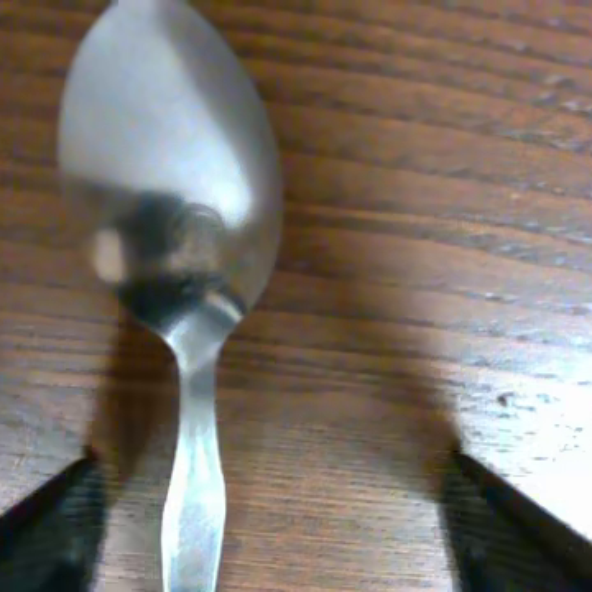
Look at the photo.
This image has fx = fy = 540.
jaws-to-spoon translation: 1 cm left, 6 cm up, 0 cm back
